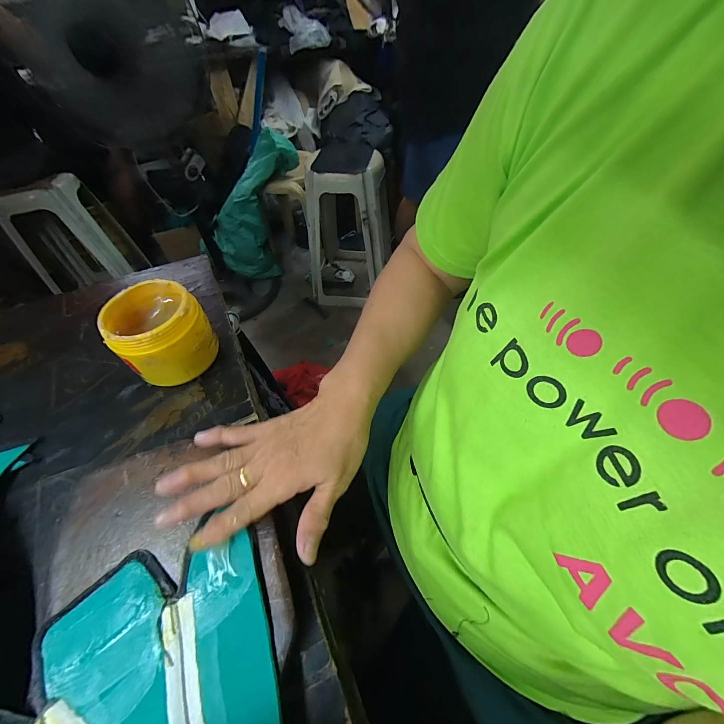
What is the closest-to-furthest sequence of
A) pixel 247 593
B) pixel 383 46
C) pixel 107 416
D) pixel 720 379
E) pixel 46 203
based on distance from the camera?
pixel 720 379, pixel 247 593, pixel 107 416, pixel 46 203, pixel 383 46

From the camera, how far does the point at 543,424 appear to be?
0.619ft

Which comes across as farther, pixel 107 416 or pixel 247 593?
pixel 107 416

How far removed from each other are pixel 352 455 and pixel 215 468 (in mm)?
108

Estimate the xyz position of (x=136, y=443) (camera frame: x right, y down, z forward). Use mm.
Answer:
(-234, 85, 337)

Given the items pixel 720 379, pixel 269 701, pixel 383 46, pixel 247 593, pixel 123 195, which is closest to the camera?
pixel 720 379

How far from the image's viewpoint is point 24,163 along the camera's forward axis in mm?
1186

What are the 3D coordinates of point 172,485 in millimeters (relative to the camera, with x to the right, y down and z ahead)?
(-143, 93, 245)

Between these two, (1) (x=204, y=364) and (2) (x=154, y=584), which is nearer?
(2) (x=154, y=584)

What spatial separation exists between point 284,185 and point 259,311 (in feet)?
1.82

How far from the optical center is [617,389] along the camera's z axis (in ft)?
0.54

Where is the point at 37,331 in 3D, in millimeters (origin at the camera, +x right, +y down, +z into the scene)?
(-446, -42, 446)

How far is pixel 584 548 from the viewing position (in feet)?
0.54

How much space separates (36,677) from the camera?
212 millimetres

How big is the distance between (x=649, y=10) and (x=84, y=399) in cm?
53.3

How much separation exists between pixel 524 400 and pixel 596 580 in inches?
3.64

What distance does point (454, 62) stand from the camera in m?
1.41

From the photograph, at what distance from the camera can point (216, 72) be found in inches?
53.09

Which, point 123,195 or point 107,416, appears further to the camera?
point 123,195

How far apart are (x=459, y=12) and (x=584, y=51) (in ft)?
4.43

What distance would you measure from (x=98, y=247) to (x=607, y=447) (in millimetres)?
1751

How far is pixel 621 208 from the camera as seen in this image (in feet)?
0.47

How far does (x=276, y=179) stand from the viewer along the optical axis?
129.8 cm
